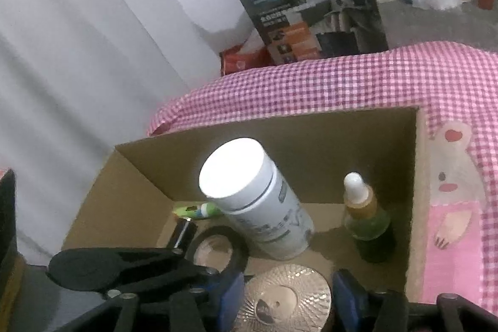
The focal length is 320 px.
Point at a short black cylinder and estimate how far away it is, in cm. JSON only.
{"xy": [184, 232], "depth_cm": 31.8}
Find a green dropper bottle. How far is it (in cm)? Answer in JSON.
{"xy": [365, 217], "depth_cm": 19.1}
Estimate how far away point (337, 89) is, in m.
0.35
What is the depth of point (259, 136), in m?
0.23
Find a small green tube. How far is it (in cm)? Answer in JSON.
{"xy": [194, 211], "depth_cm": 32.9}
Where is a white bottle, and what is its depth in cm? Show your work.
Position in the image: (258, 200)
Edges: (231, 221), (285, 180)
Size in pixels = √((285 - 231)² + (221 - 180)²) = 68 px
True size ≈ 4.7 cm
Distance = focal length · true size / size in pixels = 320 · 4.7 / 68 = 22.1 cm
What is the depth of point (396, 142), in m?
0.19
